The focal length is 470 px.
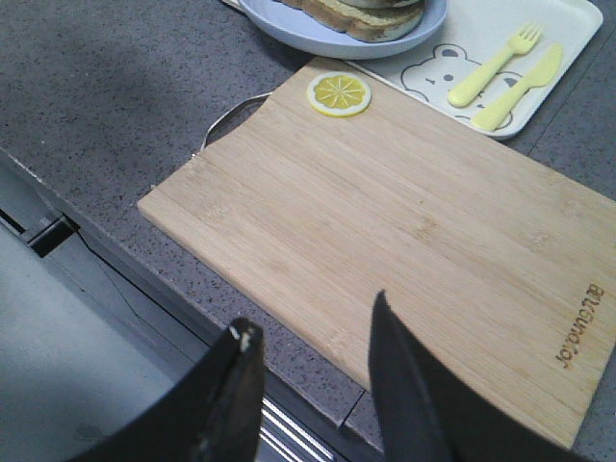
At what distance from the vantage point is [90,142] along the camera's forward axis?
1.363ft

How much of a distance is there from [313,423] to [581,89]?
408 mm

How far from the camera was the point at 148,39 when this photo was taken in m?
0.50

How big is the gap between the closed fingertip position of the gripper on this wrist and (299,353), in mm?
212

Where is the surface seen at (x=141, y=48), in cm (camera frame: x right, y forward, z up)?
(-16.8, 48.8, 17.5)

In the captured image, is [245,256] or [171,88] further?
[171,88]

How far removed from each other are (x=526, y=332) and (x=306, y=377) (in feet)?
0.48

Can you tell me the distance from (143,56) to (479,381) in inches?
16.61

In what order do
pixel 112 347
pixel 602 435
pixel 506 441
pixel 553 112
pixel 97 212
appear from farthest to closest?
pixel 112 347 > pixel 553 112 > pixel 97 212 > pixel 602 435 > pixel 506 441

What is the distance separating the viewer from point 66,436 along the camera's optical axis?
36.22 inches

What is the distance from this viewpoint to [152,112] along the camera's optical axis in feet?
1.44

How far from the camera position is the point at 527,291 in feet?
1.09

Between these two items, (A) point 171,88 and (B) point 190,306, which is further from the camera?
(A) point 171,88

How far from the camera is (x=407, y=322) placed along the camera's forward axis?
318 mm

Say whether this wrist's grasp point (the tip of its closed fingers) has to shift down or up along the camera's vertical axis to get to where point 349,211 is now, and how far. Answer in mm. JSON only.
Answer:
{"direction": "up", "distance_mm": 39}

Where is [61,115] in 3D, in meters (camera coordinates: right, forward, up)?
(-0.221, 0.433, 0.095)

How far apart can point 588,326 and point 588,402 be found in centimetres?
5.1

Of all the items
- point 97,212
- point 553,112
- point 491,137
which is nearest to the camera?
point 97,212

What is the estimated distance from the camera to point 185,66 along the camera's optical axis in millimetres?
475

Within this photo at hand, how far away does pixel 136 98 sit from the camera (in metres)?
0.45

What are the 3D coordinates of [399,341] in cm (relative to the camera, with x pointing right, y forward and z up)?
(1.9, 9.5, -2.4)

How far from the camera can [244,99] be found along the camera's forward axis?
0.45 m

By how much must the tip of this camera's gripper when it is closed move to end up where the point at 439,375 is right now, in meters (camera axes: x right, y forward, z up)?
(0.020, -0.034, 0.005)

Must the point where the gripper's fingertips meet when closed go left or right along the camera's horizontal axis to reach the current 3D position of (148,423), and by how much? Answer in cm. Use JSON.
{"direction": "left", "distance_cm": 2.6}

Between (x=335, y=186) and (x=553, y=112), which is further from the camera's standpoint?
(x=553, y=112)

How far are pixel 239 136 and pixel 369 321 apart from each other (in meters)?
0.19

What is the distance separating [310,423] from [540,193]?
251mm
